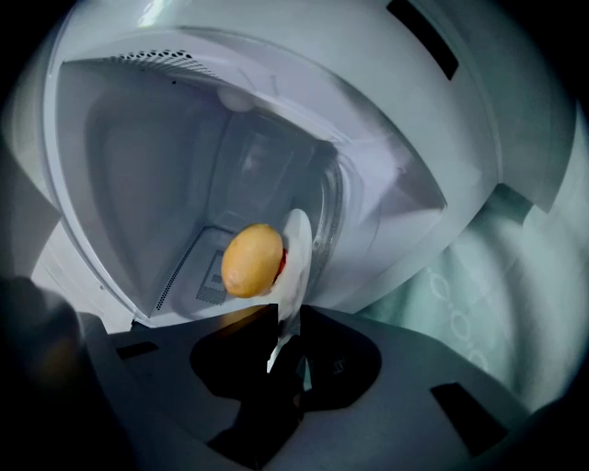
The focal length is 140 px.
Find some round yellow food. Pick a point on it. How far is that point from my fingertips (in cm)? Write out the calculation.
Where the fingertips would meet: at (284, 301), depth: about 10.7 cm
Round yellow food: at (252, 258), depth: about 13.2 cm
Forward = object depth - fingertip depth = 13.2 - 10.7 = 2.5 cm
Right of the fingertips: about -3.3 cm
Down from the fingertips: about -3.2 cm
Distance = sqrt(forward^2 + right^2 + down^2) = sqrt(2.5^2 + (-3.3)^2 + (-3.2)^2) = 5.2 cm
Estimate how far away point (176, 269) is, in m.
0.212
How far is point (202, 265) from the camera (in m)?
0.267
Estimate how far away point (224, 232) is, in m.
0.342
